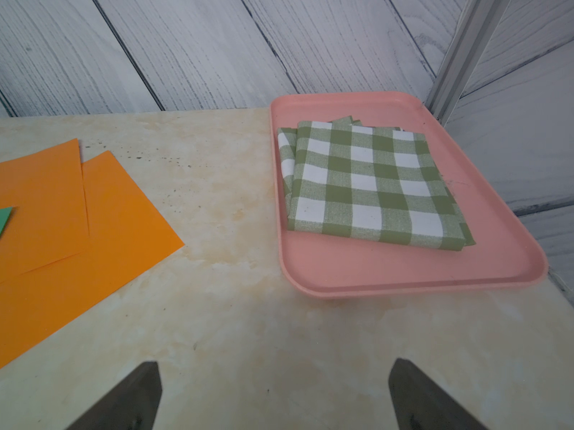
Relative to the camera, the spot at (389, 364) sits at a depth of 0.160 m.
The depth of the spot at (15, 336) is 0.161 m.
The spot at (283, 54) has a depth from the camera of 0.350 m.
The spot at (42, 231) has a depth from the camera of 0.218 m.
